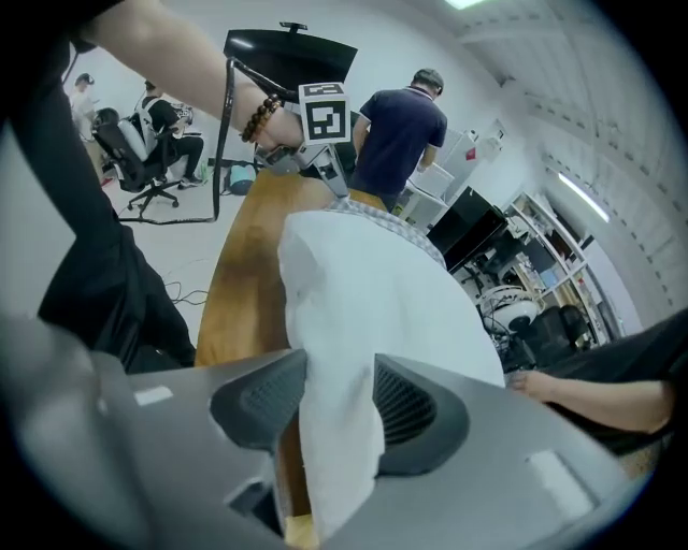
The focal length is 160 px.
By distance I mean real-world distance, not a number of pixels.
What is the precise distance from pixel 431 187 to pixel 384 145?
679 millimetres

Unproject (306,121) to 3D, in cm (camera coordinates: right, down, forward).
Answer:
(-5.4, -20.3, 17.8)

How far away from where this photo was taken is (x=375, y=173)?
909 millimetres

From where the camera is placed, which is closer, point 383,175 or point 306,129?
point 306,129

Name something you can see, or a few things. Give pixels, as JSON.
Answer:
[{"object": "white pillow", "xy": [366, 280]}]

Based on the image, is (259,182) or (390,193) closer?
(259,182)

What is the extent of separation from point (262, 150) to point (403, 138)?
0.838 metres

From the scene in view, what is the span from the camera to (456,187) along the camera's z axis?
1722 millimetres

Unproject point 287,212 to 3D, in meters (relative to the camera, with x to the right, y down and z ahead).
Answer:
(-0.186, -0.184, 0.495)

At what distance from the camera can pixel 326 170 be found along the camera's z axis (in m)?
0.258

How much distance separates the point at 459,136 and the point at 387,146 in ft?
4.396

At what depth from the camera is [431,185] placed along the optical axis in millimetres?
1211

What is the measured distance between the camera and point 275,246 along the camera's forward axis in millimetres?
395

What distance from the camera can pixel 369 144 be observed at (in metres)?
0.818

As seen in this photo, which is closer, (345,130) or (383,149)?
(345,130)

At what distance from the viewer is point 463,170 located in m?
1.531

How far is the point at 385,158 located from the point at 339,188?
2.487 feet

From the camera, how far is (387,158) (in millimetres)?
821
